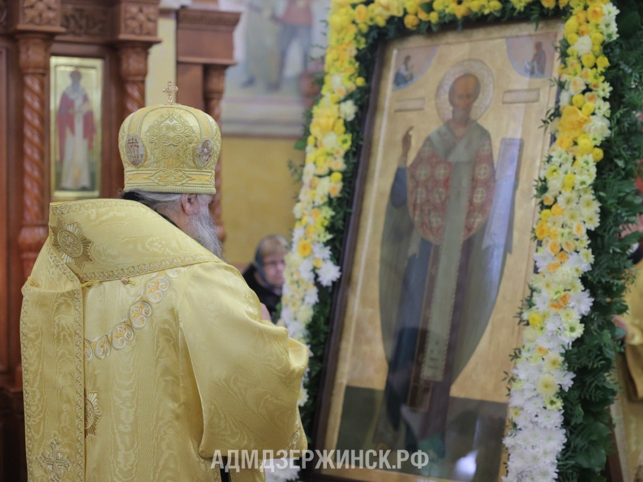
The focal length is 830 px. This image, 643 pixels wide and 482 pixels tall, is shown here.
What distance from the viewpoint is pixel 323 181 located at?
148 inches

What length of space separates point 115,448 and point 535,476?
5.08 feet

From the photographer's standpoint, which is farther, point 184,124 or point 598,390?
point 598,390

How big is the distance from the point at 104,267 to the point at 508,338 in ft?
5.39

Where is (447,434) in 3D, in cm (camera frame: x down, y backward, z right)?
(76, -328, 50)

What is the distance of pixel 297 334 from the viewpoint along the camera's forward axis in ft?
12.1

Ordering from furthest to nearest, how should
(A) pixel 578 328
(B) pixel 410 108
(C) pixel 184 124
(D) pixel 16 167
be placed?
(D) pixel 16 167 → (B) pixel 410 108 → (A) pixel 578 328 → (C) pixel 184 124

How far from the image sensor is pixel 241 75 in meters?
10.3

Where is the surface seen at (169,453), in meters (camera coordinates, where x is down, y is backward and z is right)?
(0.58, -2.28, -0.42)

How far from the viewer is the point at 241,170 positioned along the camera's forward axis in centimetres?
986

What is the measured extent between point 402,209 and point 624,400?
1.50 m

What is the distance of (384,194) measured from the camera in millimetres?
3646

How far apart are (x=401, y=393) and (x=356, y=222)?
78cm

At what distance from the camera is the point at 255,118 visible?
395 inches

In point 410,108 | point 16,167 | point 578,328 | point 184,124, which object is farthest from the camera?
point 16,167

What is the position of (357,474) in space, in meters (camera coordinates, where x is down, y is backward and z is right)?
(0.96, -3.42, 0.15)

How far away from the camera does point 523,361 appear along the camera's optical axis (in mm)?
3093

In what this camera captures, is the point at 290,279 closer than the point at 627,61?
No

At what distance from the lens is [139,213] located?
2.31 metres

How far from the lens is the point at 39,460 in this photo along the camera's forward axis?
2.54m

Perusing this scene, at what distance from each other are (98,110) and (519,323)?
2584mm

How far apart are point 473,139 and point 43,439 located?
2.00 m
